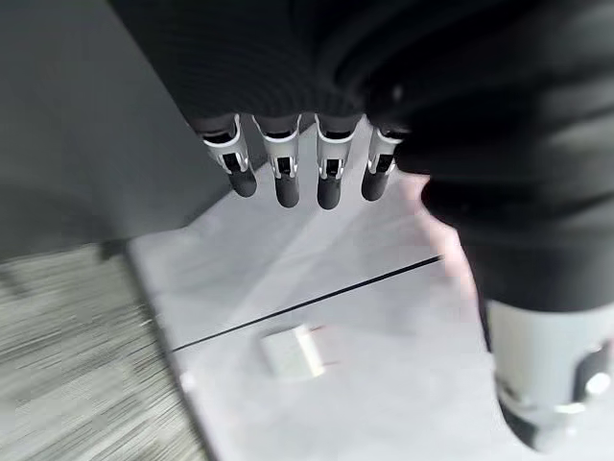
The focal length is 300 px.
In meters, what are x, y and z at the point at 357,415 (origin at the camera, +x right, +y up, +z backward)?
(0.066, -0.253, -0.454)

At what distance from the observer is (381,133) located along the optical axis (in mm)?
124

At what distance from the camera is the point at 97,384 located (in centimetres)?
58.7

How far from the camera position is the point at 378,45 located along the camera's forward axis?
55 mm

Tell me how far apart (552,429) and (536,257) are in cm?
6.7

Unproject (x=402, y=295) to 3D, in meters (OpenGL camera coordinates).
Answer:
(0.116, -0.062, -0.392)

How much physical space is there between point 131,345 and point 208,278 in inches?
10.33

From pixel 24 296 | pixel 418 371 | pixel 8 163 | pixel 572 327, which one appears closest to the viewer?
pixel 572 327

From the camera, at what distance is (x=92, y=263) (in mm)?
638

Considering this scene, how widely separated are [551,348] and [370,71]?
77mm

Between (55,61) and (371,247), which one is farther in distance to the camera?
(371,247)

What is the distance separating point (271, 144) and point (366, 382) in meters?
0.395

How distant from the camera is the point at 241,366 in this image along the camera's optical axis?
56.1 cm

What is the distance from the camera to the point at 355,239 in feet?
1.336

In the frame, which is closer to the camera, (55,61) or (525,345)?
(525,345)

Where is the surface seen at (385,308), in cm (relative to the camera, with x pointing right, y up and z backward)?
(9.7, -8.3, -40.6)

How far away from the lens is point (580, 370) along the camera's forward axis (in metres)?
0.073

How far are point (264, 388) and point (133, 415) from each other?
30.8 cm

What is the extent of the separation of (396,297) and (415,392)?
0.132m

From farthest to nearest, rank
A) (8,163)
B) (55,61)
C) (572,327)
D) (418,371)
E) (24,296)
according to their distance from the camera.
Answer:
(24,296), (418,371), (8,163), (55,61), (572,327)

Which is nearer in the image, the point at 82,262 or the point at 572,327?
the point at 572,327

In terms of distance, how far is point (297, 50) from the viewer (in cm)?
6.3

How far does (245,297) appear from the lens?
1.732ft
